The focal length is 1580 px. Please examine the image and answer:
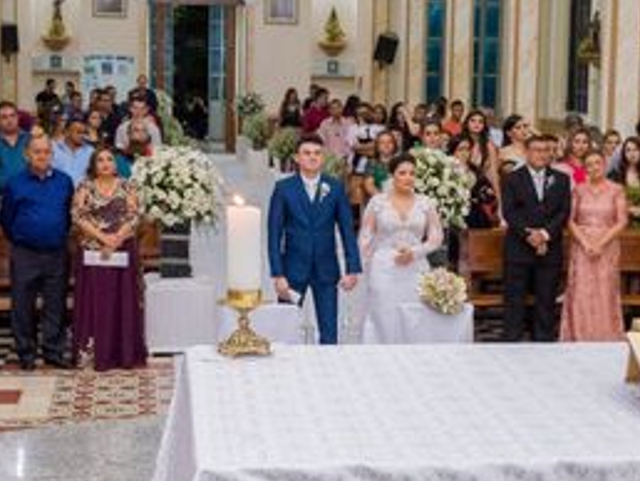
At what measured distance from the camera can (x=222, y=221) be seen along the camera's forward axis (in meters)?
12.2

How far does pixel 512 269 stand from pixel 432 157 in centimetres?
92

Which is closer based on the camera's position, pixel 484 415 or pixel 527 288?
pixel 484 415

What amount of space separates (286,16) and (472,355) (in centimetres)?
2799

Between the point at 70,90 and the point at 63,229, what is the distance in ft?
52.4

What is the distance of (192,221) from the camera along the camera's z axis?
1107 centimetres

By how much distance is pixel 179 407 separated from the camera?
383 centimetres

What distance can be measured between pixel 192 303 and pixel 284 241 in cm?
163

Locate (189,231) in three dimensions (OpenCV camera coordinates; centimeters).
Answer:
(-91, -6, 1120)

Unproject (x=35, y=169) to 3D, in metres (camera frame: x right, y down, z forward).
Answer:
(-1.89, -0.47, 10.71)

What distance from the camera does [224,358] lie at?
4.10 meters

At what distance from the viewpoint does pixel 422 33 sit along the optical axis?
87.2ft

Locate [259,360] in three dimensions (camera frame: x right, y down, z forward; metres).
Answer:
(-0.16, 0.31, 4.09)

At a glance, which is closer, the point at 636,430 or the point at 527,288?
the point at 636,430

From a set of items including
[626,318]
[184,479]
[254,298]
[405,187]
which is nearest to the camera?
[184,479]

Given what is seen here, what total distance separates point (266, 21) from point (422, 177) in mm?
21643

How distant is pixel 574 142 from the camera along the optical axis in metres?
11.4

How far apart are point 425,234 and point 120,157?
4.62m

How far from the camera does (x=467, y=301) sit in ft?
34.2

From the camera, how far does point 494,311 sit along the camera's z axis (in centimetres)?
1220

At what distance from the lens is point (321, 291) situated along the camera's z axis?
9.72 meters

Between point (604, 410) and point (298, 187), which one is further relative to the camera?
point (298, 187)

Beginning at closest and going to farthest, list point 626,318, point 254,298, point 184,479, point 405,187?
point 184,479 < point 254,298 < point 405,187 < point 626,318
